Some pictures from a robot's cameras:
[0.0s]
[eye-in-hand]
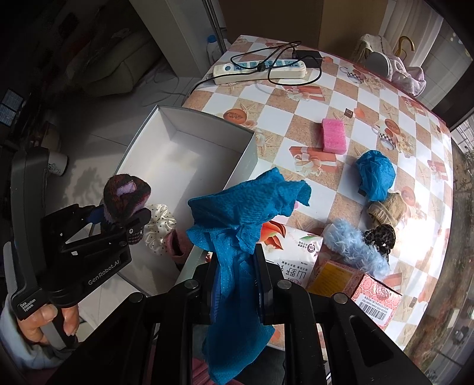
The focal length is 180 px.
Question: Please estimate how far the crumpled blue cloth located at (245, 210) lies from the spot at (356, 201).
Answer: Somewhere around 28.7 cm.

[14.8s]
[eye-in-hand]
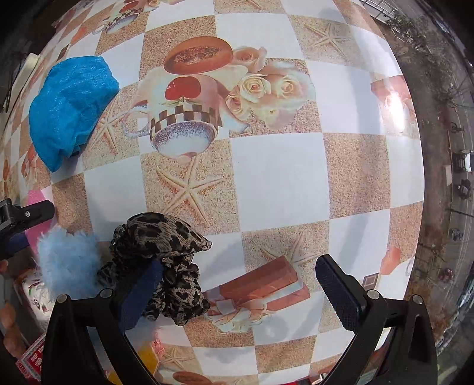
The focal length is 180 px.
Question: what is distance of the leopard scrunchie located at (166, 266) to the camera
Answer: Around 10.3 cm.

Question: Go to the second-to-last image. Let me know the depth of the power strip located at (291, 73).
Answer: Approximately 34.2 cm.

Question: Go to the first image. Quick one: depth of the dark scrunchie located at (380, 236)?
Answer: About 23.8 cm from the camera.

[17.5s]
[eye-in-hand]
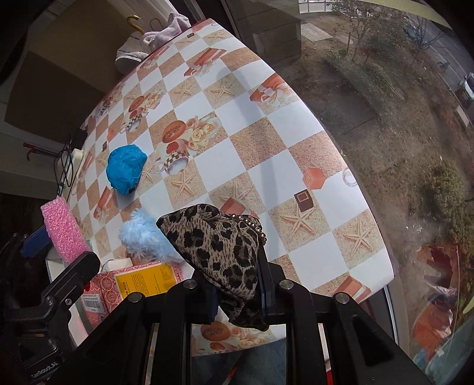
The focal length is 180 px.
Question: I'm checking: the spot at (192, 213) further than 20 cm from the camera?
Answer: no

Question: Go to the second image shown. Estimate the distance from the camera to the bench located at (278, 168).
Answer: Looks like 11.7 cm.

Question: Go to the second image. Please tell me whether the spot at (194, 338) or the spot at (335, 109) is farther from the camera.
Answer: The farther one is the spot at (194, 338).

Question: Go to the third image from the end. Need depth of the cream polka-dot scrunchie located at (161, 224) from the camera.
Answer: Roughly 29.5 cm from the viewpoint.

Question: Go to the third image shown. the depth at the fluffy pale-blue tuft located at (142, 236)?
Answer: Estimated at 24.3 cm.

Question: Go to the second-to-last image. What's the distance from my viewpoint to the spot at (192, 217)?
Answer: Somewhere near 12.1 cm.

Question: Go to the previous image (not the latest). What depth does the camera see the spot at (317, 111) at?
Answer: Depth: 11.1 cm.

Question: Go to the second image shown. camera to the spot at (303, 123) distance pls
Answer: I'd estimate 11.2 cm.

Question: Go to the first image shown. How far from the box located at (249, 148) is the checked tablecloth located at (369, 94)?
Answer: They're about 39.1 cm apart.

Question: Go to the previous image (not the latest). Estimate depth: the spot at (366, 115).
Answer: Looks like 10.9 cm.

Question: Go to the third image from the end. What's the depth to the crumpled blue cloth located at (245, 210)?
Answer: I'd estimate 10.4 cm.

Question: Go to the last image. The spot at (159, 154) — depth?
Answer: The depth is 30.0 cm.

